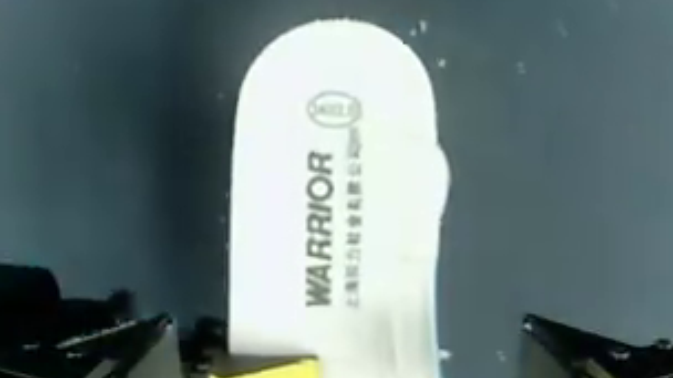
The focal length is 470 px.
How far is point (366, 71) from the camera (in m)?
0.148
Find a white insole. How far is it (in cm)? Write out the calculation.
Position in the image: (339, 162)
Edge pixels: (231, 315), (433, 309)
Apparent size = sqrt((433 - 231)^2 + (315 - 309)^2) = 202 px
Physical size ≈ 6.6 cm
Depth = focal length * physical size / apparent size = 470 * 6.6 / 202 = 15.4 cm
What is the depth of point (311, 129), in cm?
14.8
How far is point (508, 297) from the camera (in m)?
0.304
